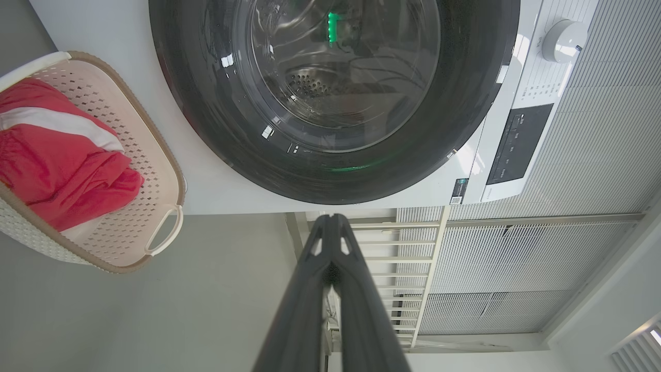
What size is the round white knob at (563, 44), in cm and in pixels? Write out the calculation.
Actual size ≈ 5.8 cm
Opposite edges: (560, 63), (569, 20)
Apparent size = √((569 − 560)² + (63 − 20)²) = 44 px
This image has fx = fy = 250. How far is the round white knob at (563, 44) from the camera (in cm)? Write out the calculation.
Depth = focal length × actual size ÷ apparent size = 250 × 5.8 ÷ 44 = 33.0 cm
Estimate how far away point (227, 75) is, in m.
0.38
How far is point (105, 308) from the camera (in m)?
0.45
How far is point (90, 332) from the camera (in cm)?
41.9
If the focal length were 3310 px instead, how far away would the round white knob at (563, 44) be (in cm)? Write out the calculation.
Depth = focal length × actual size ÷ apparent size = 3310 × 5.8 ÷ 44 = 436.3 cm
